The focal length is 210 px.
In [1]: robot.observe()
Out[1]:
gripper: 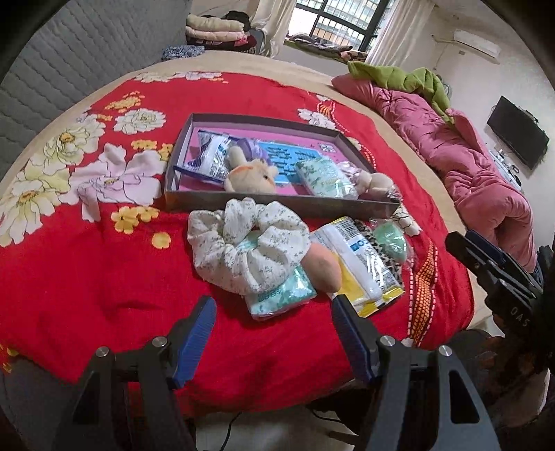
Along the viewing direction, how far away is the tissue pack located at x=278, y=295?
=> The tissue pack located at x=278, y=295 sits about 15.7 cm away.
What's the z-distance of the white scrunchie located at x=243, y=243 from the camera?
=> Roughly 18.0 cm.
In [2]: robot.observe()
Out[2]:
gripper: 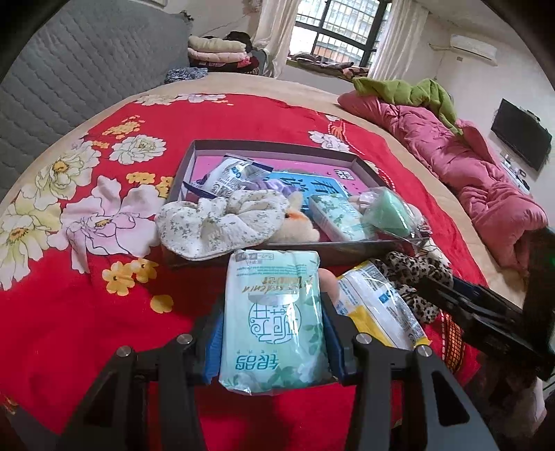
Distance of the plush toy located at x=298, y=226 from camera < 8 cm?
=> no
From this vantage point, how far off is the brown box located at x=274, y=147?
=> The camera is 33.2 cm from the brown box located at x=274, y=147.
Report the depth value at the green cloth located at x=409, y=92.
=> It's 73.8 cm away.
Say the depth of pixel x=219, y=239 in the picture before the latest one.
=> 17.1 cm or so.
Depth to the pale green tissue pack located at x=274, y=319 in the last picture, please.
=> The pale green tissue pack located at x=274, y=319 in the last picture sits about 9.5 cm away.
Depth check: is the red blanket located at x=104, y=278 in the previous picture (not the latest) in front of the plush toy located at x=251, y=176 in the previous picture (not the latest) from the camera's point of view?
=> yes
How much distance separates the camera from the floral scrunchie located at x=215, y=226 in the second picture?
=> 13.9 cm or so.
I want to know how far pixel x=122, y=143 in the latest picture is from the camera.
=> Roughly 28.0 cm from the viewpoint.
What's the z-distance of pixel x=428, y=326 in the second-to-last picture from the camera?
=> The camera is 20.8 cm from pixel x=428, y=326 in the second-to-last picture.
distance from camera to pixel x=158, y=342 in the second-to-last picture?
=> 6.9 cm from the camera.
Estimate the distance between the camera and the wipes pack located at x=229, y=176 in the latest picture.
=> About 22.6 cm.
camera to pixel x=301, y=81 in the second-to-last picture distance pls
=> Roughly 82.0 cm.
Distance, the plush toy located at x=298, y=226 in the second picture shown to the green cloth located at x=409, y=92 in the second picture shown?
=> I'd say 117.5 cm.
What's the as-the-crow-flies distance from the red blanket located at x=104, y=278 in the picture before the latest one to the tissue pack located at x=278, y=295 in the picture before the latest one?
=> Around 15.2 cm, point to point.
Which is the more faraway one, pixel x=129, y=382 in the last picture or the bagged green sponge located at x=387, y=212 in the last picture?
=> The bagged green sponge located at x=387, y=212 in the last picture, I'd say.
